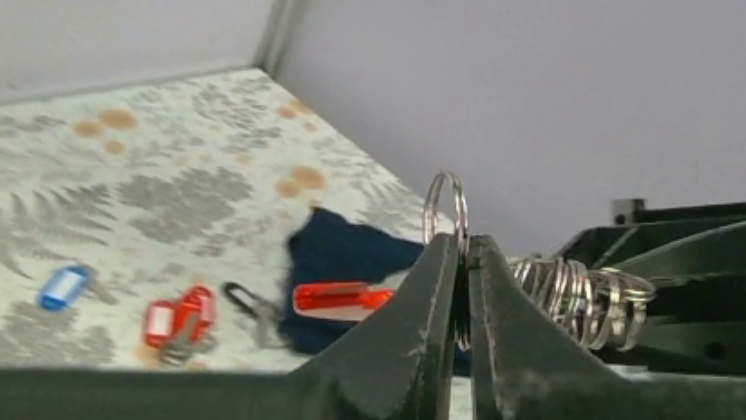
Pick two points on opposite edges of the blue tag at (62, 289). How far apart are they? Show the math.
Physical size ≈ 4.5 cm
Opposite edges: (45, 309), (82, 267)
Apparent size = √((82 − 45)² + (309 − 267)²) = 56 px
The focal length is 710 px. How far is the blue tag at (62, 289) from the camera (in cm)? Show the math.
Depth = focal length × physical size / apparent size = 710 × 4.5 / 56 = 57.1 cm
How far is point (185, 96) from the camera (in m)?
0.881
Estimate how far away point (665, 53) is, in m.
0.775
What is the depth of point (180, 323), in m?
0.588
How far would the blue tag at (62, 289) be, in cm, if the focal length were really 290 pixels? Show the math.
Depth = focal length × physical size / apparent size = 290 × 4.5 / 56 = 23.3 cm
